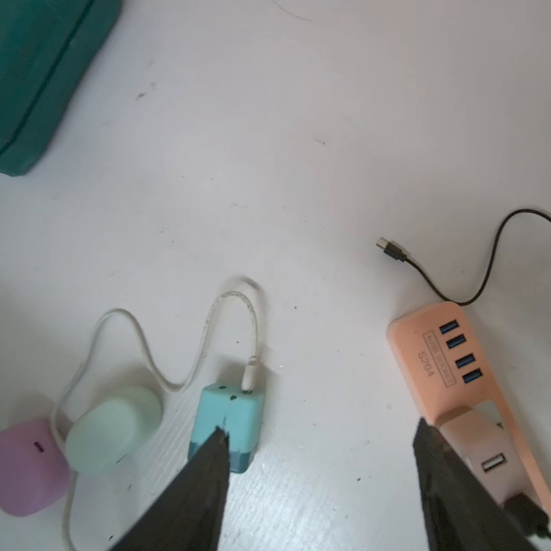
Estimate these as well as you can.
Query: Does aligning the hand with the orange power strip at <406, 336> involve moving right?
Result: Yes.
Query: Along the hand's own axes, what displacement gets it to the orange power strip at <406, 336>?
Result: Right: 2.2 inches / down: 1.5 inches / forward: 4.0 inches.
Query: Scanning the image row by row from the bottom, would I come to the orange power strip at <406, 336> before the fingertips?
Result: No.
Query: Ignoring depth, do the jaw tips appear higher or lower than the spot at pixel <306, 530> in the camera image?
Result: Higher.
